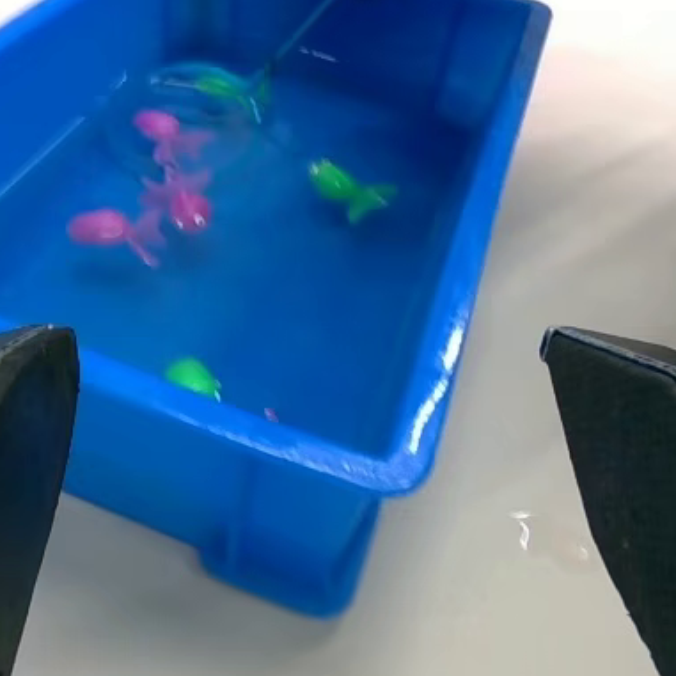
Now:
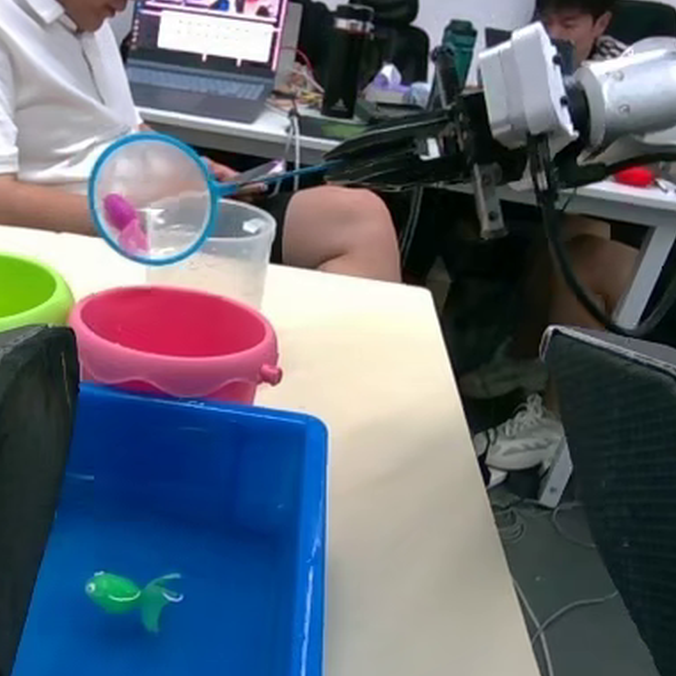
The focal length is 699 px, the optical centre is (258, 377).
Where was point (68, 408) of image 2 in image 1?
on the gripper
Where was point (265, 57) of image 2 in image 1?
out of view
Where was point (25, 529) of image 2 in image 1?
on the gripper
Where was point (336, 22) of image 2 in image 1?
out of view
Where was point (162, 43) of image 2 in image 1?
out of view
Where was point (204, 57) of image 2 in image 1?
out of view
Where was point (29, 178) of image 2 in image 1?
out of view
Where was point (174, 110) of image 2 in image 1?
out of view
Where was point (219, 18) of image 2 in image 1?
out of view
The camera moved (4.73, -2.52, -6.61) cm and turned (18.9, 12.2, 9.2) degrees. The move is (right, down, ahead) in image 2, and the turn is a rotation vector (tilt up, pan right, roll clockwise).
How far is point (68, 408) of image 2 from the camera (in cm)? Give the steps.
In image 1: it moves with the camera, so can't triangulate
Depth by eye ~ 9.5 cm
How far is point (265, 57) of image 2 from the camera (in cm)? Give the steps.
In image 1: out of view, so can't triangulate
Depth by eye ~ 139.5 cm
